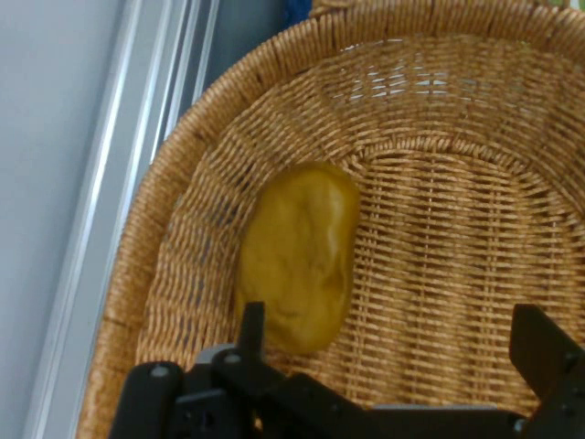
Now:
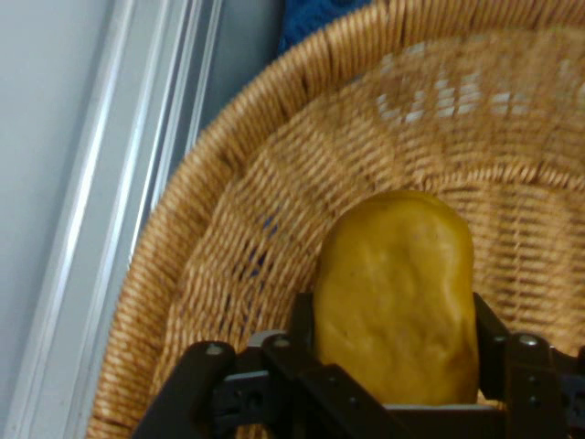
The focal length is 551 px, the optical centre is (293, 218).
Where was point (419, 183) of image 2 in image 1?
[359, 151]
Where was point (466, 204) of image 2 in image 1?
[393, 168]
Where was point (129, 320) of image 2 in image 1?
[128, 253]
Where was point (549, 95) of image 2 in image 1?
[458, 83]
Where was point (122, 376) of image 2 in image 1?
[125, 291]
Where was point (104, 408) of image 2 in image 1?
[113, 311]
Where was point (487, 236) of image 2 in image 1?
[408, 192]
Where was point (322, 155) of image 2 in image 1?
[281, 130]
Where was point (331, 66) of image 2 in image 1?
[279, 66]
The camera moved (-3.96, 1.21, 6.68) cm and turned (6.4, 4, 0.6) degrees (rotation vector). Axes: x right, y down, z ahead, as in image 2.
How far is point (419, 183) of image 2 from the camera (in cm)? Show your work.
Match in image 1: (359, 151)
Lens distortion: small
With the camera's turn undone = (359, 151) rotated by (-6.4, -4, -0.6) degrees = (319, 213)
Parallax in x = 319 − 419 = -100 px
Pixels from centre = 319 − 293 = 26 px
Depth = (focal length × move right − pixels from centre × move ahead) / parallax = (551 × (-3.96) − 26 × 6.68) / (-100) = (-2181.96 − 173.68) / (-100) = -2355.64 / (-100) = 23.6 cm
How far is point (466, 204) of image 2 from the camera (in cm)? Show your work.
Match in image 1: (393, 168)
Lens distortion: small
With the camera's turn undone = (393, 168) rotated by (-6.4, -4, -0.6) degrees = (353, 229)
Parallax in x = 353 − 466 = -113 px
Pixels from centre = 353 − 293 = 60 px
Depth = (focal length × move right − pixels from centre × move ahead) / parallax = (551 × (-3.96) − 60 × 6.68) / (-113) = (-2181.96 − 400.8) / (-113) = -2582.76 / (-113) = 22.9 cm
